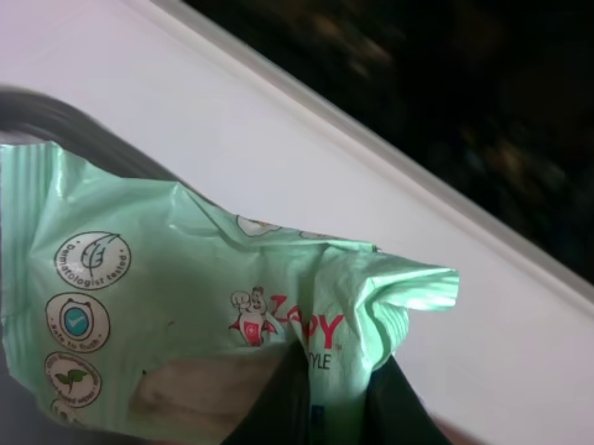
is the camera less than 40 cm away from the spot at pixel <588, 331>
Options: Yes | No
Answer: No
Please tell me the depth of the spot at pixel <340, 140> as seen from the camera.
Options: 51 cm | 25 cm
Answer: 51 cm
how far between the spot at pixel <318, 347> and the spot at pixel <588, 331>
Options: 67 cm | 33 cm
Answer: 67 cm
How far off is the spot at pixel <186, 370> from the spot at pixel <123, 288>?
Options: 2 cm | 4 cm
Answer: 2 cm
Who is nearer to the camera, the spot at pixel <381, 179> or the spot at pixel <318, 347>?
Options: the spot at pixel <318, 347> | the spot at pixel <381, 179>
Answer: the spot at pixel <318, 347>
